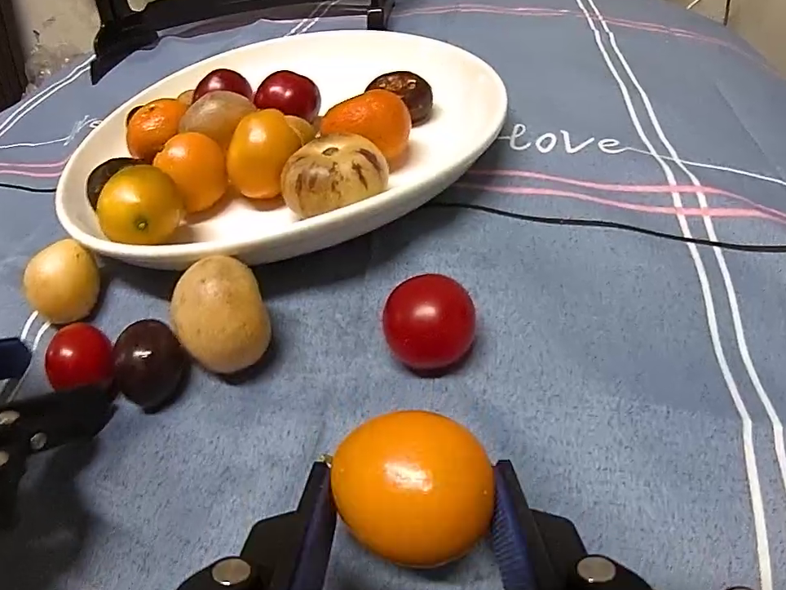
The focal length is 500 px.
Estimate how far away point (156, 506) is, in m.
0.14
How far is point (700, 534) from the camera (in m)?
0.13
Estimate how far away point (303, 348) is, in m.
0.18
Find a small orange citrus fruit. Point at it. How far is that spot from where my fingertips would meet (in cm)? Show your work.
Where the fingertips would meet: at (420, 488), depth ≈ 12.9 cm
Small orange citrus fruit: at (412, 488), depth ≈ 9.9 cm
Forward = object depth - fingertip depth = 9.9 - 12.9 = -3.0 cm
Right of the fingertips ≈ -0.2 cm
Down from the fingertips ≈ -0.9 cm
Total distance = sqrt(forward^2 + right^2 + down^2) = sqrt((-3.0)^2 + (-0.2)^2 + (-0.9)^2) = 3.1 cm
